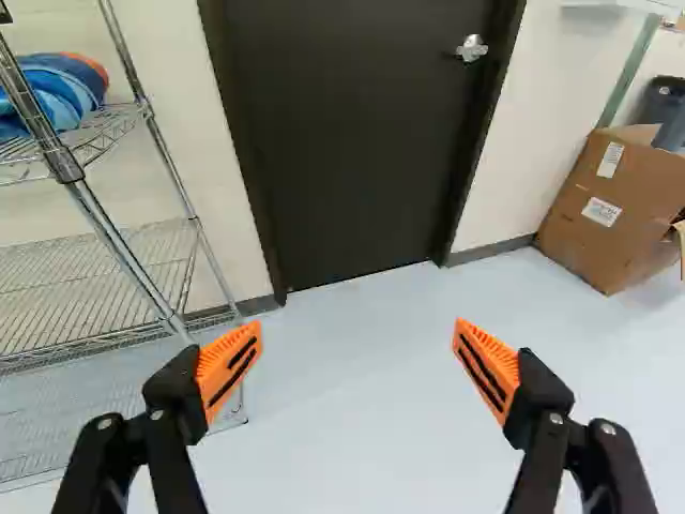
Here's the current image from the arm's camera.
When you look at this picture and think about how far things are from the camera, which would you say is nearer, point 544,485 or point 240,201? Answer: point 544,485
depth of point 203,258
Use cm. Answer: 98.6 cm
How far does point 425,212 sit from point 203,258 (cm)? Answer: 102.0 cm
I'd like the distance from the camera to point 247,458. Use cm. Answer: 78.7 cm
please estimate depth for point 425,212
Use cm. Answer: 128.7 cm
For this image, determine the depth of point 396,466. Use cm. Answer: 78.1 cm
